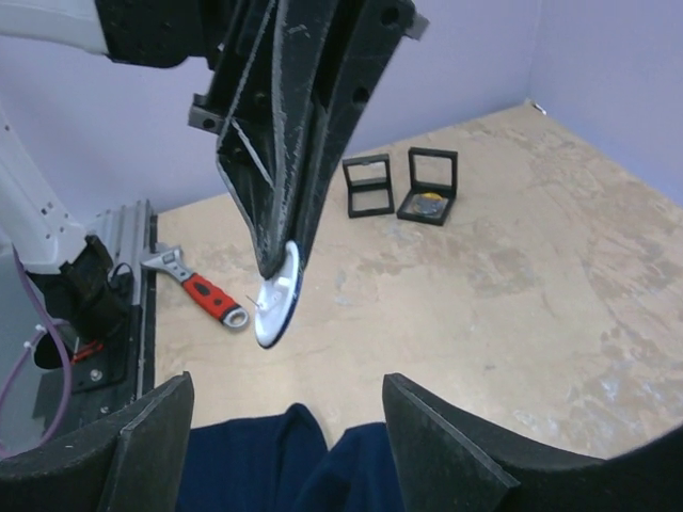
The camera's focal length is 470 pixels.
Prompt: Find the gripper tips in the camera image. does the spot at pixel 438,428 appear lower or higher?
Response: In the camera image, the spot at pixel 438,428 appears lower than the gripper tips.

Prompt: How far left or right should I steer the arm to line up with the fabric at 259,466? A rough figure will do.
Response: It's 0.03 m to the left.

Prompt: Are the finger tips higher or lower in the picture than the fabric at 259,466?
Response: In the picture, the finger tips appear higher than the fabric at 259,466.

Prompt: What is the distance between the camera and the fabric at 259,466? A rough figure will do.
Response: Looks like 0.46 m.

